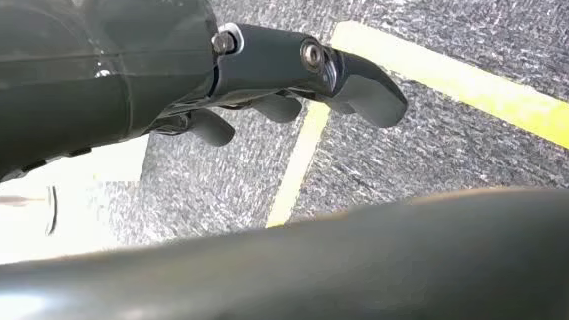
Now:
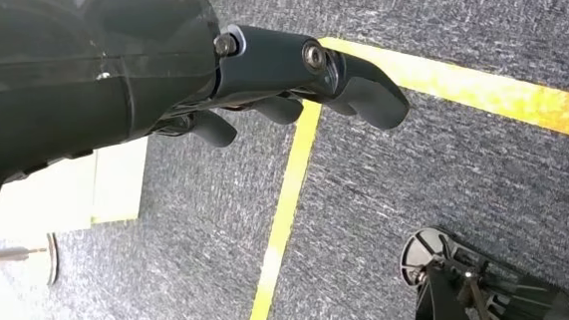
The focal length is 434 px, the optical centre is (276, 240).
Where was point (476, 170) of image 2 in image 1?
[484, 178]
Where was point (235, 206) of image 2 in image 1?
[238, 181]
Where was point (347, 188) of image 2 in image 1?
[352, 179]
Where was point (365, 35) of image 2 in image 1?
[389, 24]
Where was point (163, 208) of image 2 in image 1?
[166, 174]
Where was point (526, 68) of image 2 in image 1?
[549, 81]
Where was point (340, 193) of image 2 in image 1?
[344, 183]
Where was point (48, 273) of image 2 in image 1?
[45, 223]
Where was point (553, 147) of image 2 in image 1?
[564, 165]
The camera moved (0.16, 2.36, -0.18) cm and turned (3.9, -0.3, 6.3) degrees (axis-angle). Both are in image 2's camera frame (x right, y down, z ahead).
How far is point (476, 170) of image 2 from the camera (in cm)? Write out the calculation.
Same point in image 1: (484, 178)
Lens distortion: small
With the camera's turn undone = (484, 178) rotated by (-3.9, 0.3, -6.3) degrees = (478, 185)
Parallax in y = 185 − 170 = 15 px
Pixels from centre = 185 − 240 = -55 px
Depth = (focal length × move down − pixels from centre × move ahead) / parallax = (434 × 2.36 − (-55) × (-0.18)) / 15 = (1024.24 − 9.9) / 15 = 1014.34 / 15 = 67.6 cm
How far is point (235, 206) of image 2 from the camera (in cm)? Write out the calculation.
Same point in image 1: (238, 181)
Lens distortion: small
With the camera's turn undone = (238, 181) rotated by (-3.9, 0.3, -6.3) degrees = (236, 215)
Parallax in y = 215 − 206 = 9 px, too small to triangulate
Depth by eye ≈ 106.5 cm
